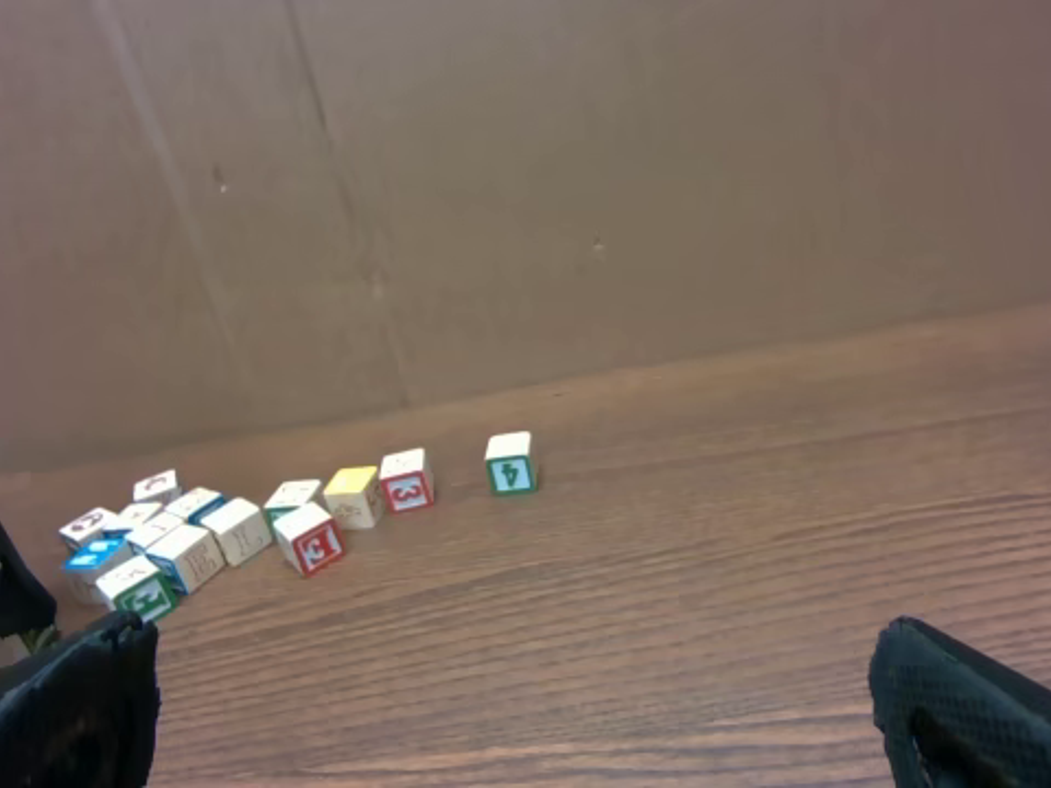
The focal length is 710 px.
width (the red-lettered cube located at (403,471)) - 36 mm
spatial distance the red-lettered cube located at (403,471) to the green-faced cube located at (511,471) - 73 mm
